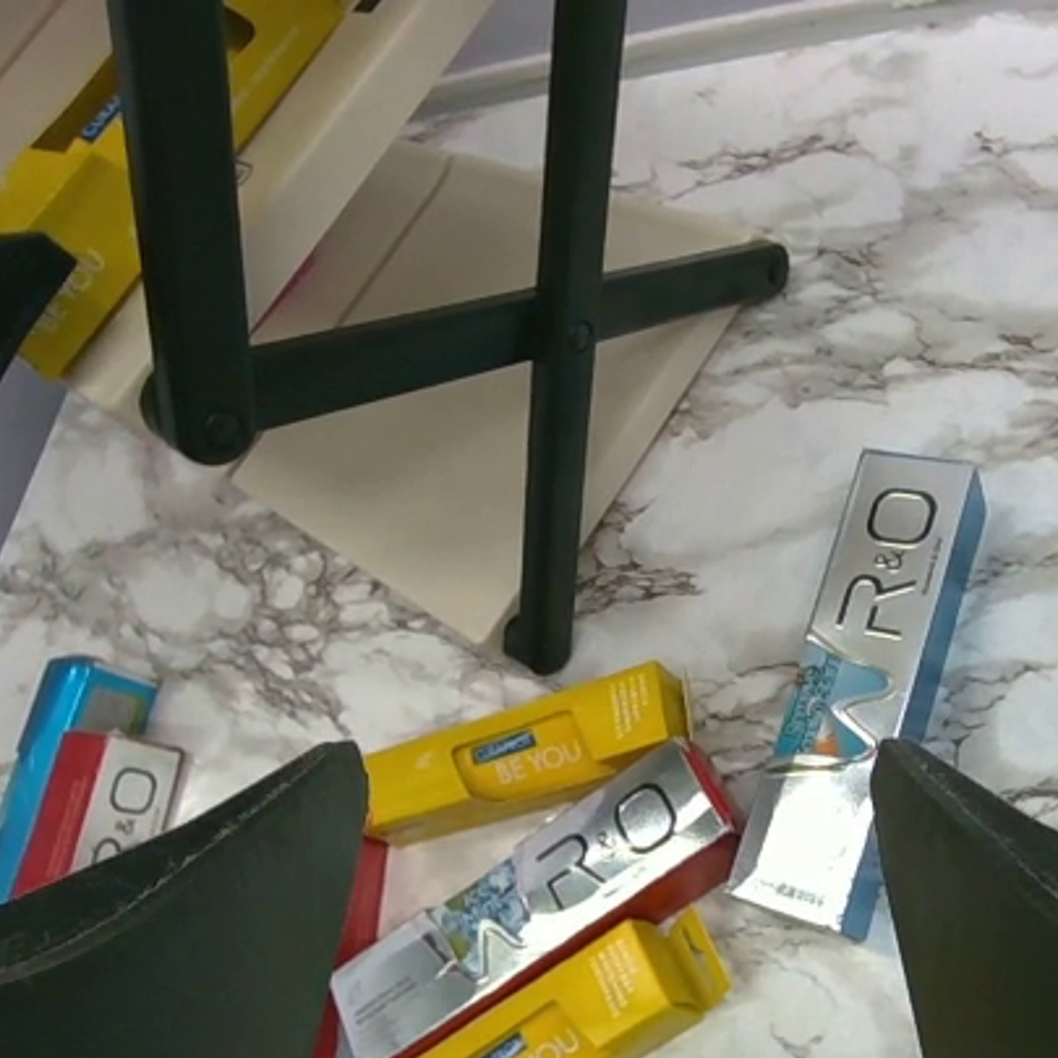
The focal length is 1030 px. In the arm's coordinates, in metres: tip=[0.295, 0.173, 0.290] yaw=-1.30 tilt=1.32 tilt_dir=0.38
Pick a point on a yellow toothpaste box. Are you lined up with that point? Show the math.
Yellow toothpaste box: pixel (64, 189)
Spot straight below the gripper: (946, 965)
Gap right in the image ≈ -0.180 m
Gap up in the image ≈ 0.198 m
Image right, in the arm's axes = (cos(yaw), sin(yaw)) = (cos(-1.30), sin(-1.30)) = (0.267, -0.964)
Image up, in the arm's axes = (-sin(yaw), cos(yaw)) = (0.964, 0.267)
Move = gap right · image right + gap up · image up = -0.180 · (0.267, -0.964) + 0.198 · (0.964, 0.267) = (0.143, 0.226) m
New position = tip + move = (0.295, 0.173) + (0.143, 0.226) = (0.438, 0.399) m
Distance to move = √(0.143² + 0.226²) = 0.267 m
Lined up (within 0.02 m)? 0.267 ≥ 0.02, so no
